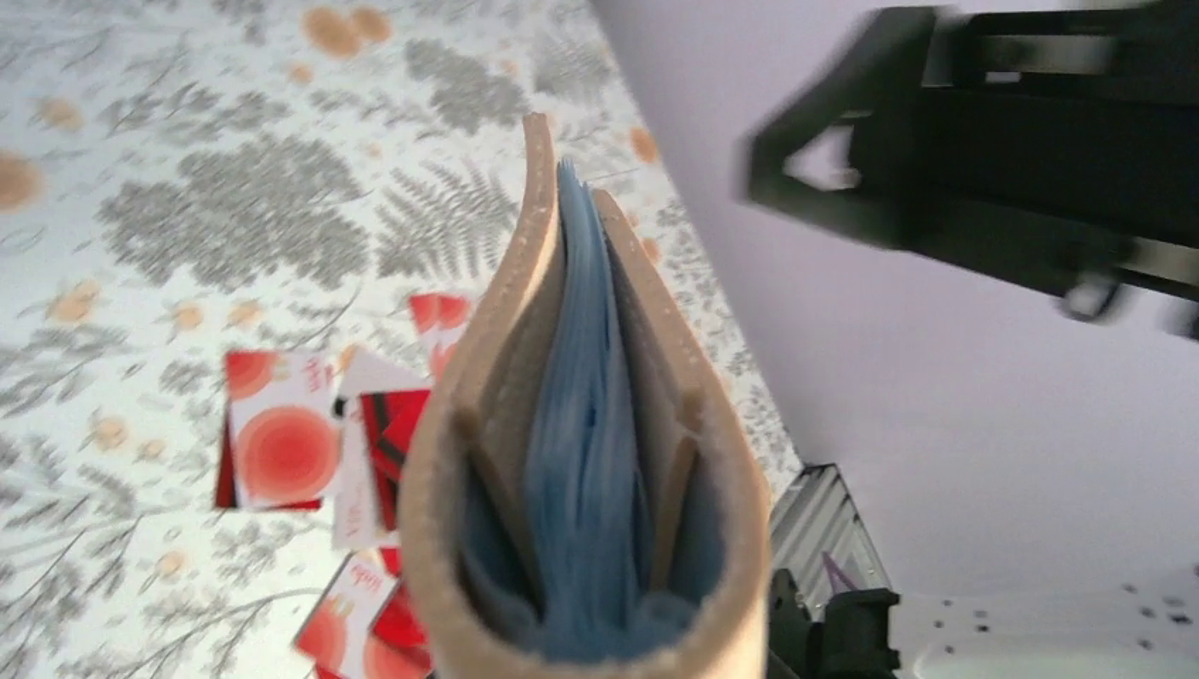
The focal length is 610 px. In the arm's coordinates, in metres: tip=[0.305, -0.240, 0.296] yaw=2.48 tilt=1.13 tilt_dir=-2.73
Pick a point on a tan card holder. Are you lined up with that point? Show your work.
Tan card holder: at (455, 420)
Where the gripper would land if it went straight down: (169, 623)
Error right in the image ≈ -0.043 m (as if seen from straight overhead; perspective puts the point's pixel right of the landing spot)
Error up in the image ≈ 0.006 m
Image right, in the arm's axes = (cos(yaw), sin(yaw)) = (cos(2.48), sin(2.48)) = (-0.789, 0.614)
Image up, in the arm's axes = (-sin(yaw), cos(yaw)) = (-0.614, -0.789)
Move = error right * image right + error up * image up = -0.043 * (-0.789, 0.614) + 0.006 * (-0.614, -0.789) = (0.030, -0.031) m
Target = tip + move = (0.305, -0.240) + (0.030, -0.031) = (0.335, -0.271) m
Length of the move = sqrt(0.030^2 + (-0.031)^2) = 0.043 m
Lined up (within 0.02 m)? 0.043 >= 0.02, so no
